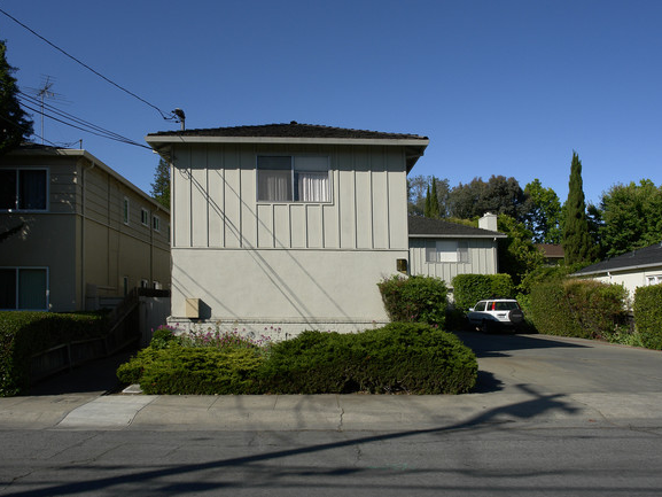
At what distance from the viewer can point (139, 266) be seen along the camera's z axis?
24083 mm

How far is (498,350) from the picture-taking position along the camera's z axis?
59.6 ft

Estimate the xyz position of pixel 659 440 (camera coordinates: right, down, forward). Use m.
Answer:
(4.50, 2.63, 7.63)

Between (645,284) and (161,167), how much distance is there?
167 ft

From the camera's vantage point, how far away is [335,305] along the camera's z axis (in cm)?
1375

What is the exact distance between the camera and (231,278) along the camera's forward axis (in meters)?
13.7

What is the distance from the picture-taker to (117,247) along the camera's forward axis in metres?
21.1

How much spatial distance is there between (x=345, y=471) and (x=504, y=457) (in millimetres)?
1986

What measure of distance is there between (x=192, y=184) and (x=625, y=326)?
18080 millimetres

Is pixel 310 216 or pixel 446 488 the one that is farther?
pixel 310 216

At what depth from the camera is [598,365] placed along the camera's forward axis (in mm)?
14584

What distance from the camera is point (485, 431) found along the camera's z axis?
8181 millimetres

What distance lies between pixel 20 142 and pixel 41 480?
1329cm

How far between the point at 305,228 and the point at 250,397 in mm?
4994

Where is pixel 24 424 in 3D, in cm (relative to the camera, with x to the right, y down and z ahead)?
(-466, 267, 863)

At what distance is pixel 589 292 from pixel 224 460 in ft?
67.9

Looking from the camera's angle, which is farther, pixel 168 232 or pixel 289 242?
pixel 168 232

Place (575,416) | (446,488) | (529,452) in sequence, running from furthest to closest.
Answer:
1. (575,416)
2. (529,452)
3. (446,488)

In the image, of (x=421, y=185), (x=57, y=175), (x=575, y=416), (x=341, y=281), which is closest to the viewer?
(x=575, y=416)

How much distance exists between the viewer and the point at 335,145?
1412cm

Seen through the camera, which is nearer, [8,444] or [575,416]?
[8,444]

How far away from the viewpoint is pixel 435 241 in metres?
32.7

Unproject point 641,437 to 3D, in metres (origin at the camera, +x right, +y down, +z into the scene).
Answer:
(4.35, 2.65, 7.79)
